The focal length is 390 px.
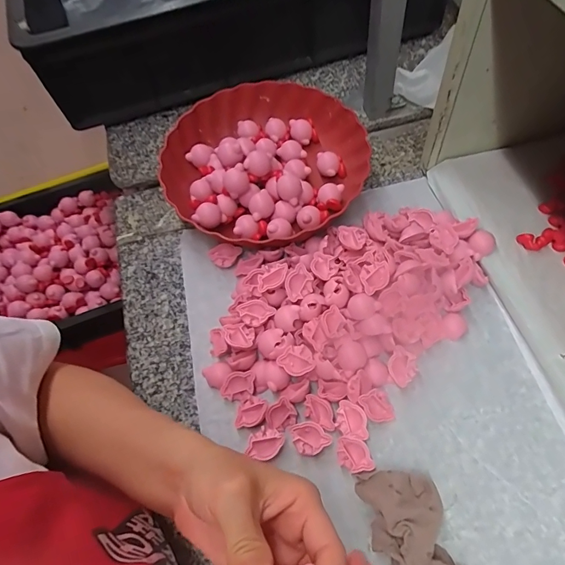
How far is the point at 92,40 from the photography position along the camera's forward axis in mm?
498

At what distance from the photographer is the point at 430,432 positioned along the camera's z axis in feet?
1.114

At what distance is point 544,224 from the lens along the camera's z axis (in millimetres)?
411

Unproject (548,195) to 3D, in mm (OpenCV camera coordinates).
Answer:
(307, -99, 429)

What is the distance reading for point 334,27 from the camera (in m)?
0.580

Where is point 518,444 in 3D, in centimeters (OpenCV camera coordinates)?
(21.4, 14.7, 32.4)

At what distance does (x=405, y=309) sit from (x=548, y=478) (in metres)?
0.194

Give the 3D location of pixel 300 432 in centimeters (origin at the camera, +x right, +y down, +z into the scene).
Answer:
(1.8, 13.9, 34.6)

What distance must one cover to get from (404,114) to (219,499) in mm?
541

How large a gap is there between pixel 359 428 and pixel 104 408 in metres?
0.214

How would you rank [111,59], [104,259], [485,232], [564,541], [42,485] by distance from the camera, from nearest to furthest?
[42,485] < [564,541] < [485,232] < [111,59] < [104,259]

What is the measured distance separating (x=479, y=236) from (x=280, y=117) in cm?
30.6

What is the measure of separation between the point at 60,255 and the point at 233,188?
429mm

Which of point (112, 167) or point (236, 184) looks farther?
point (112, 167)

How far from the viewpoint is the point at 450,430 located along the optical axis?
1.110 feet

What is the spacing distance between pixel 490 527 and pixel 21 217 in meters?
0.905

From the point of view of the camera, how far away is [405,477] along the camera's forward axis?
31.1 centimetres

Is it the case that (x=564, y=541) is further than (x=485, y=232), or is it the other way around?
(x=485, y=232)

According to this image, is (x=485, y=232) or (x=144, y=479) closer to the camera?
(x=144, y=479)

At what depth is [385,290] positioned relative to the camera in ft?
1.221

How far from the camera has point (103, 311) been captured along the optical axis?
0.635 m

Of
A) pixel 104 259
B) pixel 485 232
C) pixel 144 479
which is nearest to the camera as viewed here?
pixel 144 479

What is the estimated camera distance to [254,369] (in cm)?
37.5
